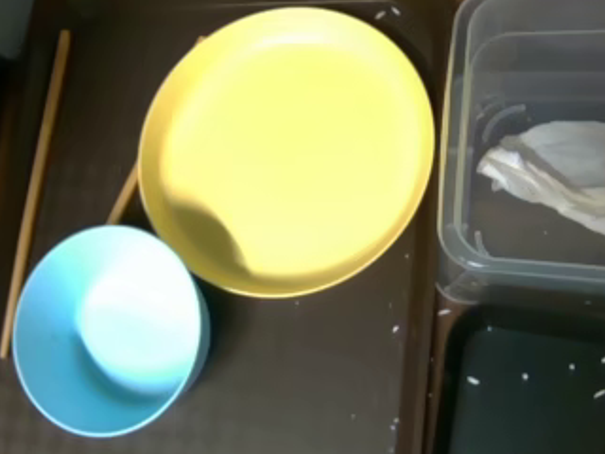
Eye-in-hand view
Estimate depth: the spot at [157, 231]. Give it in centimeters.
Roughly 38.3 cm
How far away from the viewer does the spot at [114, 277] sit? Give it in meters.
Roughly 0.388 m
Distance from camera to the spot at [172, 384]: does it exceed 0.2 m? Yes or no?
Yes
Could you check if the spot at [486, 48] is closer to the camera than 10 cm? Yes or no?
No
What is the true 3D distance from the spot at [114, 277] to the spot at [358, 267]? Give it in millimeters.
Roughly 157 mm
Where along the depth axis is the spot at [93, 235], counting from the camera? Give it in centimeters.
Roughly 36.3 cm
